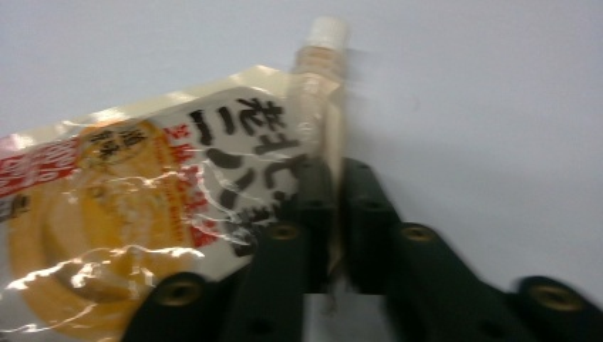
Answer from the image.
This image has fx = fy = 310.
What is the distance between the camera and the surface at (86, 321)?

84 mm

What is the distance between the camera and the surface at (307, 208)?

73 mm

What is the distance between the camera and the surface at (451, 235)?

103 mm

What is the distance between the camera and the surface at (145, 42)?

158 mm

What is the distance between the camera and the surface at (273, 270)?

60 mm

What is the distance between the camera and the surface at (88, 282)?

86 mm

